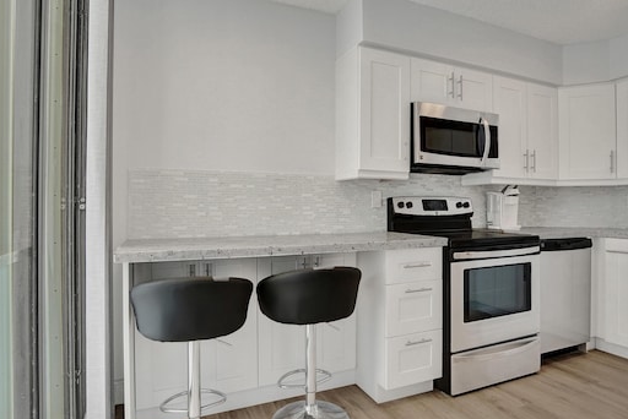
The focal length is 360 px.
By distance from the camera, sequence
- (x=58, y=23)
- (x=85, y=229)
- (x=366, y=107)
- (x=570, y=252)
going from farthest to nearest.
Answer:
(x=570, y=252), (x=366, y=107), (x=85, y=229), (x=58, y=23)

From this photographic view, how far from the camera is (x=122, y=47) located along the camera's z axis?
2.07m

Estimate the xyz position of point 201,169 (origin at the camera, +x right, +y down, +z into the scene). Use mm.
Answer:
(-697, -249, 2227)

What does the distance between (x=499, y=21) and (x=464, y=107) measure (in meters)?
0.72

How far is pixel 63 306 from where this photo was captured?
161cm

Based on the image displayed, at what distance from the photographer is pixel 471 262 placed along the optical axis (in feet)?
7.48

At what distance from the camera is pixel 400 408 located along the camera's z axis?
2.12 m

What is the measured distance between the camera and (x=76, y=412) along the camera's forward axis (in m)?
1.79

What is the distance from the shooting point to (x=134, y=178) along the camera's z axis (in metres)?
2.08

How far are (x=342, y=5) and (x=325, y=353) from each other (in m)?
2.37

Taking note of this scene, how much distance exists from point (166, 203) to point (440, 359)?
1.93 meters

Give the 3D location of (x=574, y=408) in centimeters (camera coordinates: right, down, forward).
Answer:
(151, 115, 210)

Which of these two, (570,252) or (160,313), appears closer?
(160,313)

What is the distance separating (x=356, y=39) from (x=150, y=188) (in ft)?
5.25

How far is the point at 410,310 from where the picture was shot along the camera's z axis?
217 centimetres

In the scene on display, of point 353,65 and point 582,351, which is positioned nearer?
point 353,65

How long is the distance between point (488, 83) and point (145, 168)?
257cm

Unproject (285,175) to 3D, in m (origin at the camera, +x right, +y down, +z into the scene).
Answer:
(-0.19, -0.23, 2.42)

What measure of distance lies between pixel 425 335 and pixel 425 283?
0.31m

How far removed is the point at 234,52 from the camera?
2312 millimetres

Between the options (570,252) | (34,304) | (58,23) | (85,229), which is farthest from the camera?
(570,252)

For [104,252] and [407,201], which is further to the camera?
[407,201]

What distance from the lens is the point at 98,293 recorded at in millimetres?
1671
